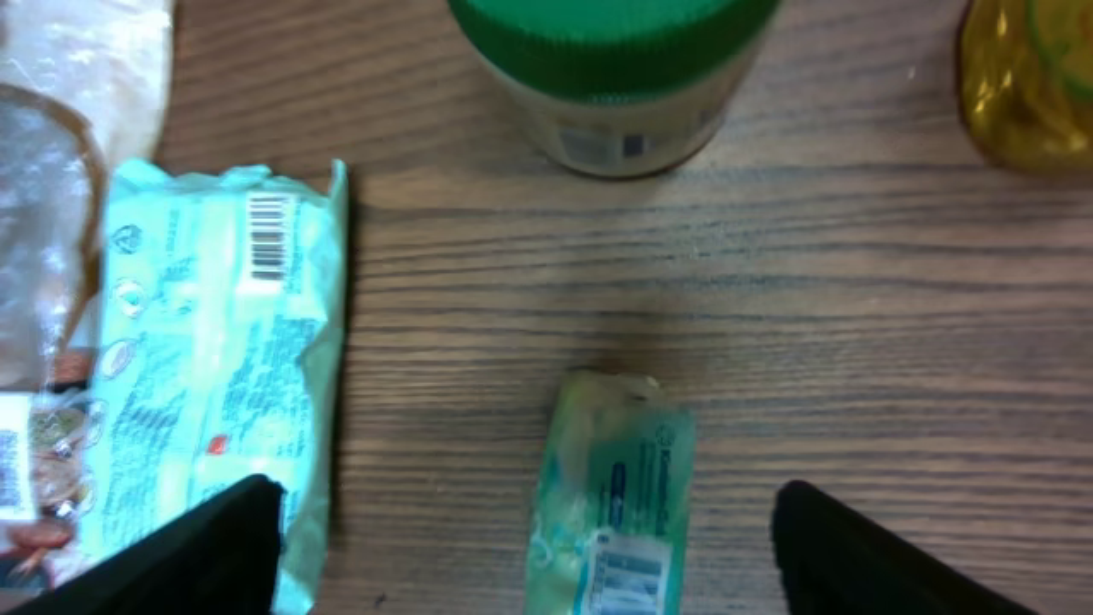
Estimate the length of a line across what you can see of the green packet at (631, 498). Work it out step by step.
True size ~ 3.1 cm
Edge pixels: (536, 490), (688, 504)
Apparent size = sqrt((688 - 536)**2 + (504 - 490)**2) = 153 px
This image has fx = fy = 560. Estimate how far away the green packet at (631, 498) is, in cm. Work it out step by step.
Depth = focal length * true size / apparent size = 560 * 3.1 / 153 = 11.3 cm
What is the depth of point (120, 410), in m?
0.157
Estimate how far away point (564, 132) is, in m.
0.120
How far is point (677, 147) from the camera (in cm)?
13.5
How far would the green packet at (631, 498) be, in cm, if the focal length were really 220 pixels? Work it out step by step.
Depth = focal length * true size / apparent size = 220 * 3.1 / 153 = 4.5 cm
